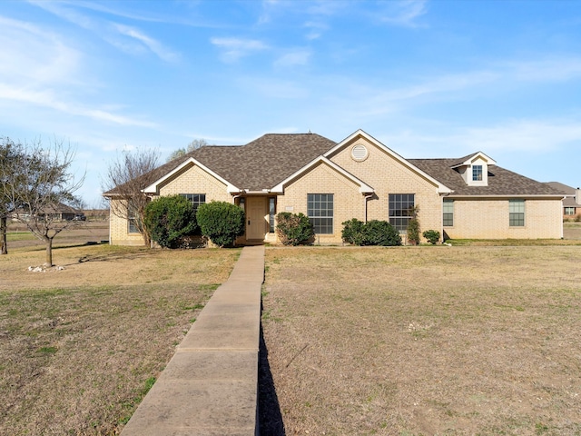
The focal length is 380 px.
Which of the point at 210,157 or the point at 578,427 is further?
the point at 210,157

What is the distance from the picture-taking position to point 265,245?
21438mm

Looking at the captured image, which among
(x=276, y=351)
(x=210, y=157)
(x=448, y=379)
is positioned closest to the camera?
(x=448, y=379)

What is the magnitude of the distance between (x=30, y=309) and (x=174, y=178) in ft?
46.4

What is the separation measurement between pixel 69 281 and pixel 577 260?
1940cm

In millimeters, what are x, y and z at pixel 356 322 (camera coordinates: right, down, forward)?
(1279, 2020, 7418)

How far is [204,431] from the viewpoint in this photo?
3.44 m

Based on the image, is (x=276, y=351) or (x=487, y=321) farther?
(x=487, y=321)

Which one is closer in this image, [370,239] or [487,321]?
[487,321]

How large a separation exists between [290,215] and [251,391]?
17.4m

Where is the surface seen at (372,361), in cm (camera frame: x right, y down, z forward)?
(119, 208, 551)

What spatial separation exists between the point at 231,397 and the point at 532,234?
89.0 feet

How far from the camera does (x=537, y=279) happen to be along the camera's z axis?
11945 millimetres

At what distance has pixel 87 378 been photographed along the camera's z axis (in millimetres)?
4871

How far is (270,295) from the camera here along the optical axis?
31.8 ft

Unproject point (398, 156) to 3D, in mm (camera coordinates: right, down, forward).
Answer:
(6382, -3635, 22641)

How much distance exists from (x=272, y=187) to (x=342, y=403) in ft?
59.4

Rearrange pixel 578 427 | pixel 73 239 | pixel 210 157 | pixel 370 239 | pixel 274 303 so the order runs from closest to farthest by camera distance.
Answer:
pixel 578 427
pixel 274 303
pixel 370 239
pixel 210 157
pixel 73 239

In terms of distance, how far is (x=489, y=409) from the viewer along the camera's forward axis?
168 inches

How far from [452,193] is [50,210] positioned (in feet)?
74.9

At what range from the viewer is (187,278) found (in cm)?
1245

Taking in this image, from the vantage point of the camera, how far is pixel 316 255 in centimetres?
1780

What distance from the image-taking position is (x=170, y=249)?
20641mm
